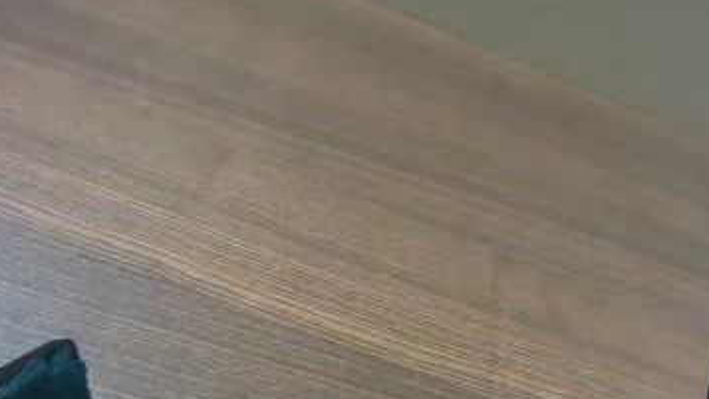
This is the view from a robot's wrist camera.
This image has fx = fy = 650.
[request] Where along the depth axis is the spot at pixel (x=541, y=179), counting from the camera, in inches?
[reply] 17.7 inches
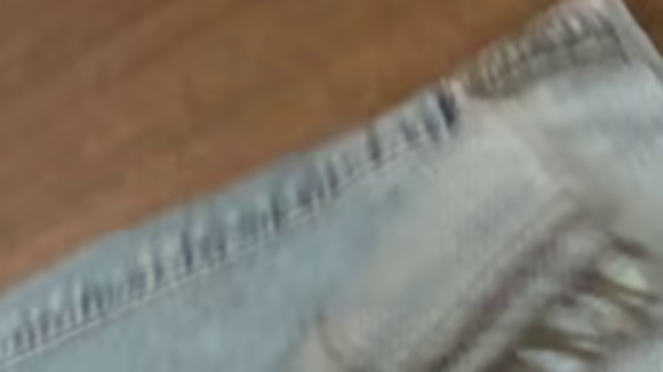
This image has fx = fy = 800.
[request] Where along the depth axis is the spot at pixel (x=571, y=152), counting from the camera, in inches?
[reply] 5.8 inches
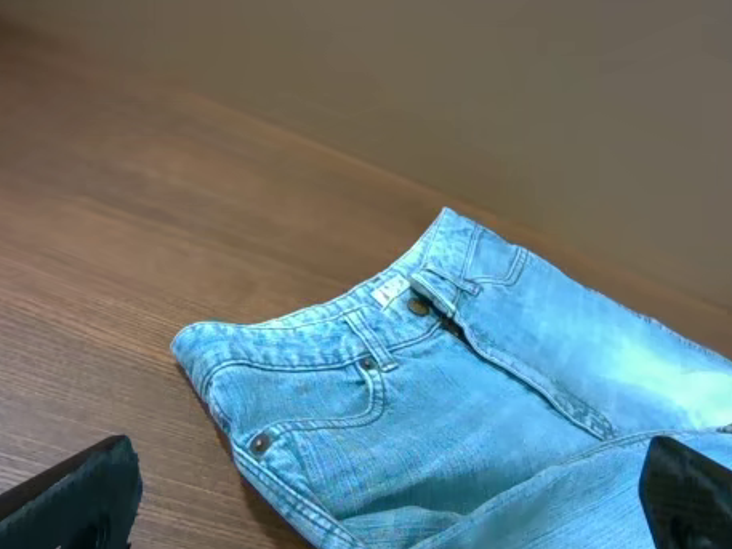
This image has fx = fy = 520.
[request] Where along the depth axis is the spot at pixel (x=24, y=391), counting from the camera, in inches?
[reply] 9.9 inches
